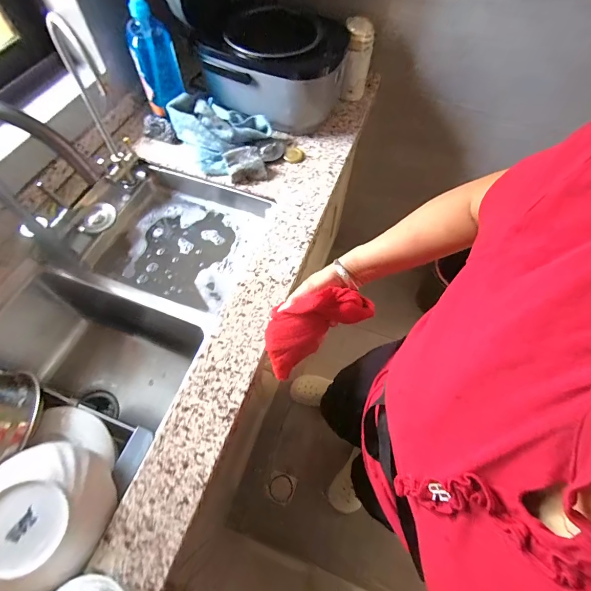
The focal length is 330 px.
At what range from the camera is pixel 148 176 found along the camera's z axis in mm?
845

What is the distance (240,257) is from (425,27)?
843 millimetres

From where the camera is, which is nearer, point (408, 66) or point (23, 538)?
point (23, 538)

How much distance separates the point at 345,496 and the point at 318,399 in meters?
0.336

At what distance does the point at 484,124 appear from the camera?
1076mm

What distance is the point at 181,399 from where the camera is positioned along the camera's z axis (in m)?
0.549

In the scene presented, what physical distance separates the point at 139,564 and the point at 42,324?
0.747 meters

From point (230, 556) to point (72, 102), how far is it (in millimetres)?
1182

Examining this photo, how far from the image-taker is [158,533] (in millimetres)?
467

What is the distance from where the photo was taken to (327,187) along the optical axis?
782mm

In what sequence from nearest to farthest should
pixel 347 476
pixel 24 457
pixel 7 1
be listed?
pixel 24 457 → pixel 7 1 → pixel 347 476

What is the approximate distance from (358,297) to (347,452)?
104.3 centimetres

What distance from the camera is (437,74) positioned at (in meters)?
0.956

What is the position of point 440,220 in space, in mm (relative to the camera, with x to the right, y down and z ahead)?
(184, -96, 415)

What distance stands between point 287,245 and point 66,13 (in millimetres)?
678

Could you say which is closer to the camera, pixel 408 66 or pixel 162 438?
pixel 162 438

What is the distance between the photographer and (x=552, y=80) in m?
0.903

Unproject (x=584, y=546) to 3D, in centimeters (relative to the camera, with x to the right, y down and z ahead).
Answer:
(15.4, 13.4, 17.7)

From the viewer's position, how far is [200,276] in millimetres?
746

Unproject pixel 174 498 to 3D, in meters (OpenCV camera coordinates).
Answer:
(-0.176, 0.294, 0.486)

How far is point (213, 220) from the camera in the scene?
830 mm

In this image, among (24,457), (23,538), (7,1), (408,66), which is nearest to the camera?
(23,538)

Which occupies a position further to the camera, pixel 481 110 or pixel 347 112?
pixel 481 110
